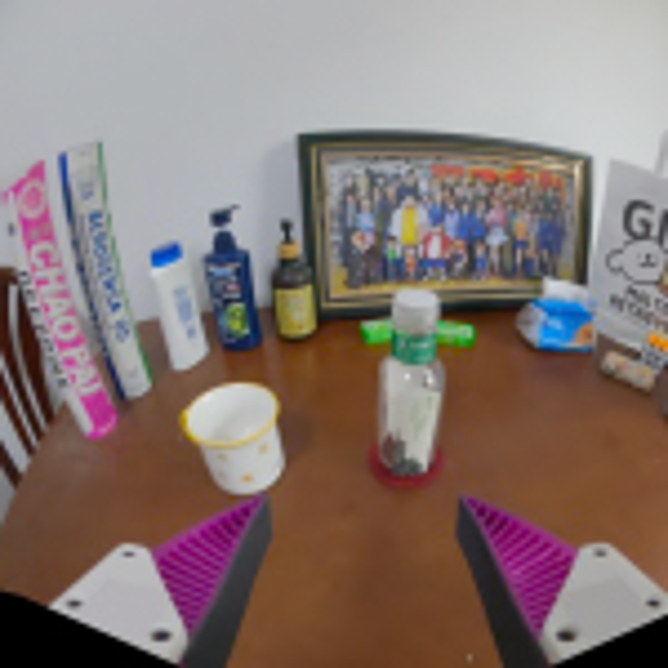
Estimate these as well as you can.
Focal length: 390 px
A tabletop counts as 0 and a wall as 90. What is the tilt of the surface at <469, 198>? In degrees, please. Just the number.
80
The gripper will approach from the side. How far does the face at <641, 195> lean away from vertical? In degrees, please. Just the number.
2
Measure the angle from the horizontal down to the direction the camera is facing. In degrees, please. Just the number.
30
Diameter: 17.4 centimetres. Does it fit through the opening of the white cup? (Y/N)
N.
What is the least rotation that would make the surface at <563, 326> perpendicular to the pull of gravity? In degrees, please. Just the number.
74
